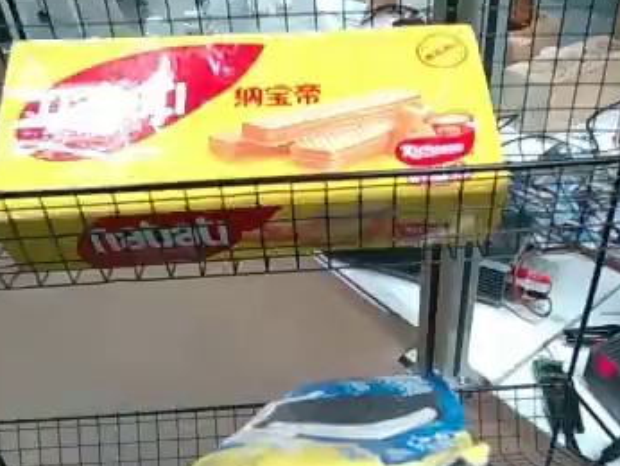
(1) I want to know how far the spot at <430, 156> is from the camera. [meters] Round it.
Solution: It's roughly 0.27 m from the lens.
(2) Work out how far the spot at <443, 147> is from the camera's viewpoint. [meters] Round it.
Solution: Roughly 0.27 m from the viewpoint.
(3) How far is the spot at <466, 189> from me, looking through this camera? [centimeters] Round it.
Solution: About 26 cm.
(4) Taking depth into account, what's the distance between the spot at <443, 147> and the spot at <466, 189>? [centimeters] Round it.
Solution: Close to 2 cm.
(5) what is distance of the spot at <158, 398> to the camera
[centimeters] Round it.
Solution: Around 70 cm.
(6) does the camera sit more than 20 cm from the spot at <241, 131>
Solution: Yes
